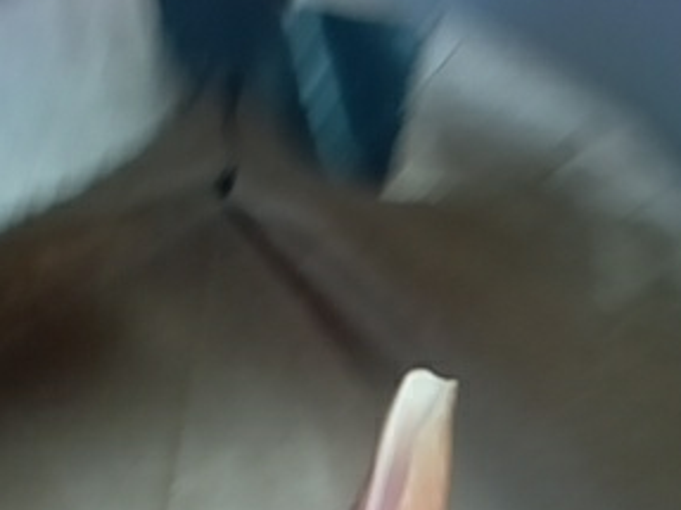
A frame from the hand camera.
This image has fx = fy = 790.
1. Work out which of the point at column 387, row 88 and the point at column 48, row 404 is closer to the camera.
The point at column 387, row 88
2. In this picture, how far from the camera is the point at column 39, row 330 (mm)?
193mm
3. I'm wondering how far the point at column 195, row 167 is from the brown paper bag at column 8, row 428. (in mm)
78mm
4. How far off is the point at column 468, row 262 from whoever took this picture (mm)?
184mm
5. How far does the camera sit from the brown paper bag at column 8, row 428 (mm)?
181mm
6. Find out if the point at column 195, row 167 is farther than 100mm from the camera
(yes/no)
Yes
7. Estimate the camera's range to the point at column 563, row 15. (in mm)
162mm
